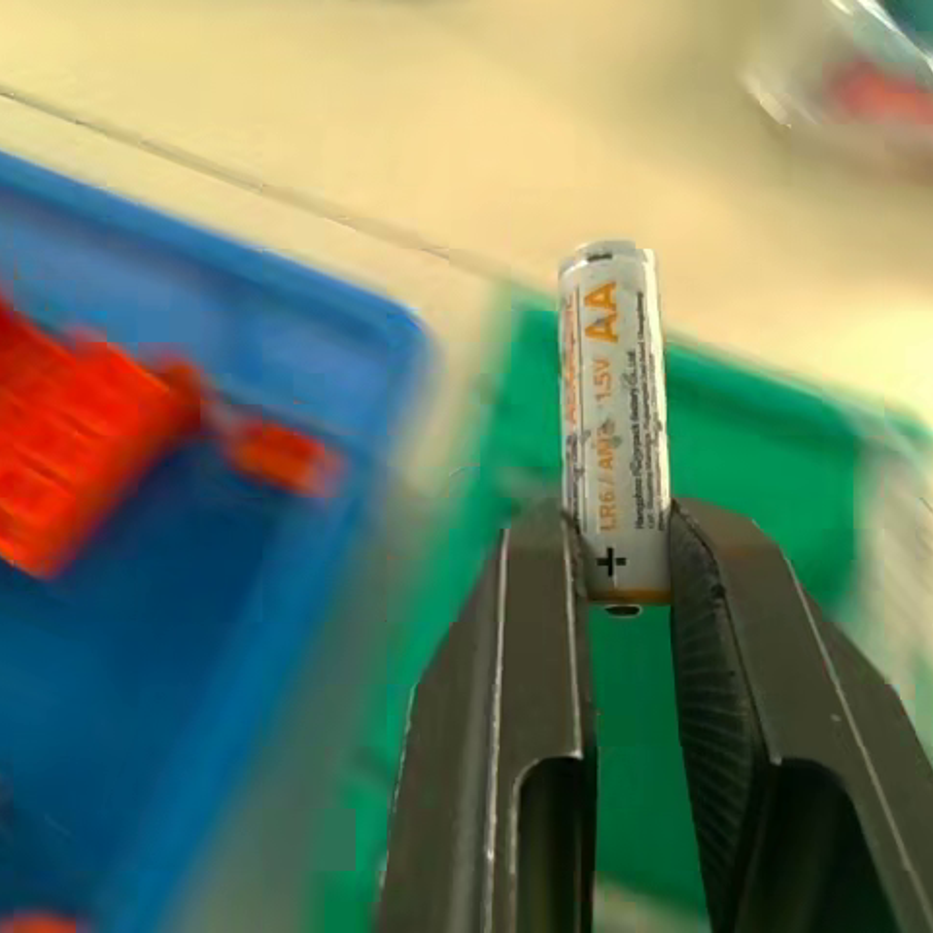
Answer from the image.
The upright AA battery near <609, 416> is at a depth of 10 cm.
